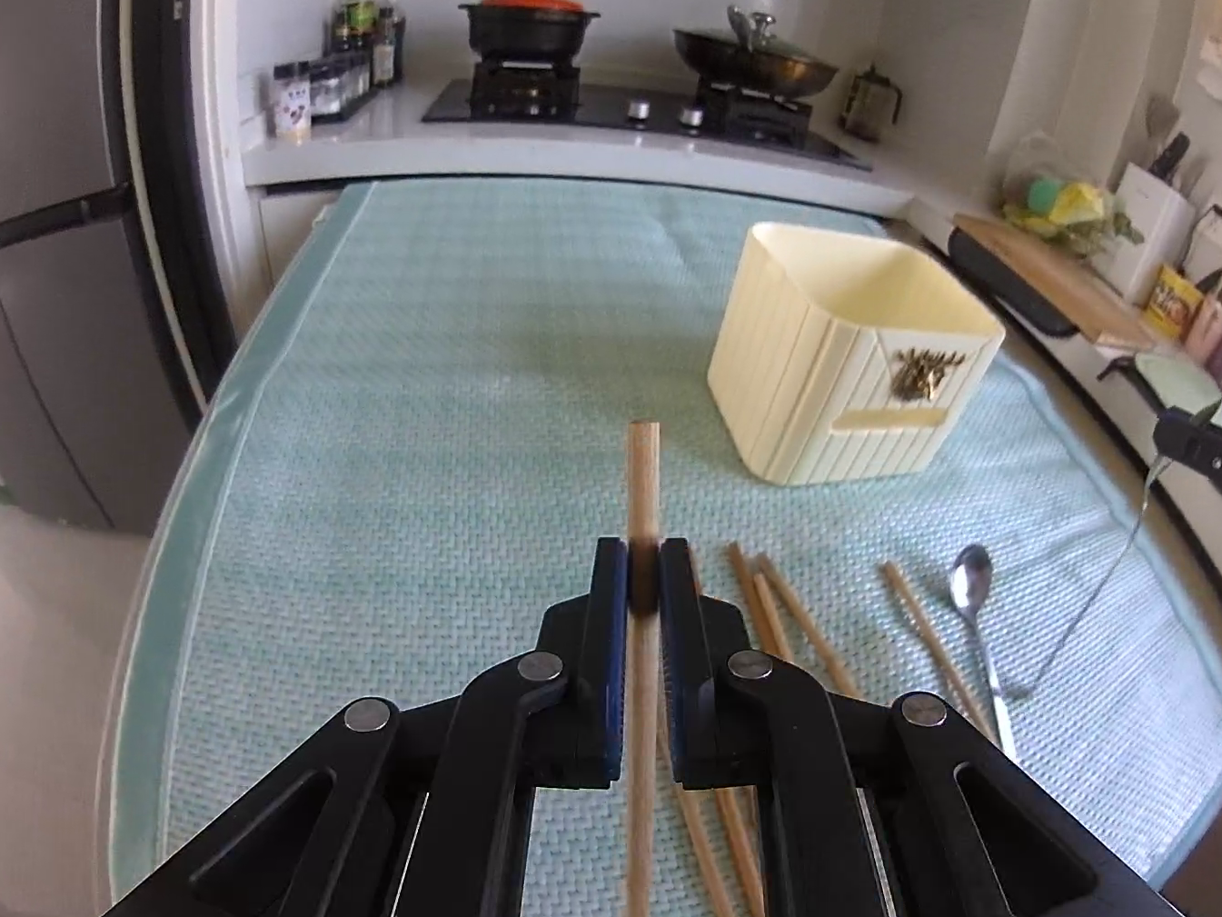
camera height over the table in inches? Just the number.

9.9

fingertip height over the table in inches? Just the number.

5.5

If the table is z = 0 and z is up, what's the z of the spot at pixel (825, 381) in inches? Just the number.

3.4

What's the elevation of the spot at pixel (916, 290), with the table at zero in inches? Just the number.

3.9

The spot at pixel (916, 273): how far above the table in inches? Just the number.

4.3

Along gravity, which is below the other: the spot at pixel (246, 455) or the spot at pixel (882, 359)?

spot at pixel (246, 455)

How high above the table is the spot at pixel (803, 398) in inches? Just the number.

2.8

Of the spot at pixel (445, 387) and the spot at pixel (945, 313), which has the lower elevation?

spot at pixel (445, 387)

